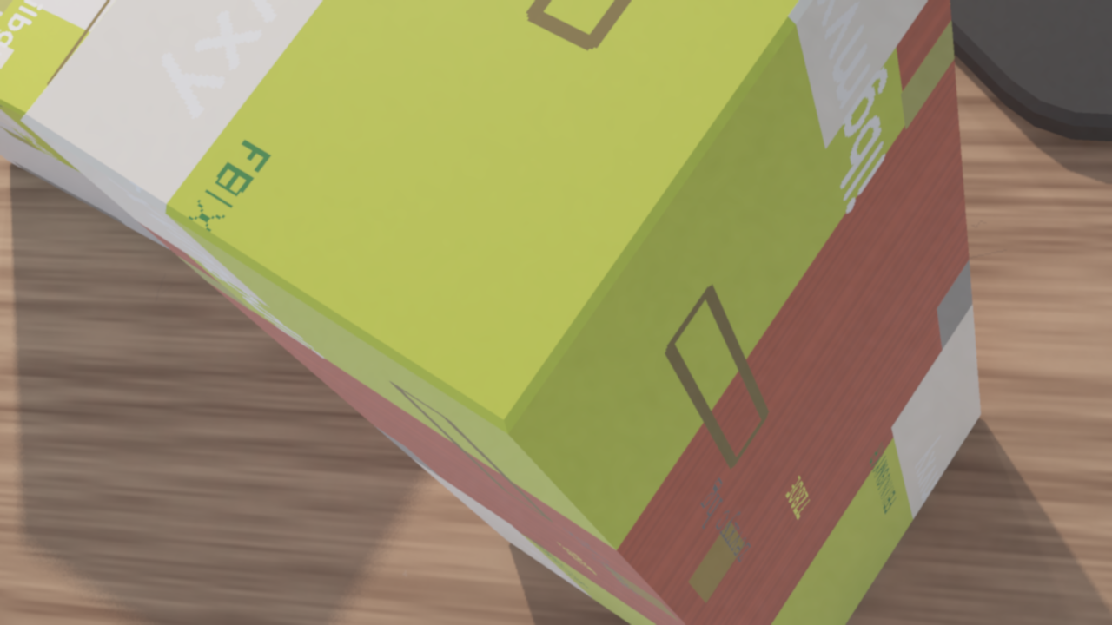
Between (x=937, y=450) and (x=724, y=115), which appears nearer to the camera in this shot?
(x=724, y=115)

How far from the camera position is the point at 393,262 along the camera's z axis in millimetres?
154

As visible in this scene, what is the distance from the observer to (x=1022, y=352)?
32.4cm

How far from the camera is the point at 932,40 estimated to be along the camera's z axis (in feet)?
0.617

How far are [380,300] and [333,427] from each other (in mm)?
208

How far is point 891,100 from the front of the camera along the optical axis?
186mm

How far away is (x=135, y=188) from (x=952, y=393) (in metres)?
0.170

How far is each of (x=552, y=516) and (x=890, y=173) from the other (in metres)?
0.059

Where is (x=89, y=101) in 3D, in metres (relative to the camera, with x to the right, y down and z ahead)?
(-0.049, -0.022, 0.171)

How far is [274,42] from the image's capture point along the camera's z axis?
0.168 m

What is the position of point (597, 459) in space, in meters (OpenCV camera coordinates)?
(0.004, 0.015, 0.166)

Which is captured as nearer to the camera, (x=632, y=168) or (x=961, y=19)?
(x=632, y=168)

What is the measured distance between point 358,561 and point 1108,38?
0.189 meters

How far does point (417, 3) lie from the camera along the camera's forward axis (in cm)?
16.5

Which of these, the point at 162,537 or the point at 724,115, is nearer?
the point at 724,115

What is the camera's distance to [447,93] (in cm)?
16.0

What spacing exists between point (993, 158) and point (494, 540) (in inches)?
5.15

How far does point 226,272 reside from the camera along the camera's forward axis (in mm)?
181

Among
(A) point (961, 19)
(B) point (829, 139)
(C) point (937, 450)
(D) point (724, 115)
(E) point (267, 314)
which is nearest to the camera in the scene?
(D) point (724, 115)

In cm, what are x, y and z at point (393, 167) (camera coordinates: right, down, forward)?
(-1.6, -1.4, 15.8)

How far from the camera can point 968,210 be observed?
33.8 centimetres

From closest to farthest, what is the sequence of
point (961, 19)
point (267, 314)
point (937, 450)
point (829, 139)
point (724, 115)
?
point (724, 115) → point (829, 139) → point (267, 314) → point (937, 450) → point (961, 19)

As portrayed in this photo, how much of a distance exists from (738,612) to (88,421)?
0.189 metres
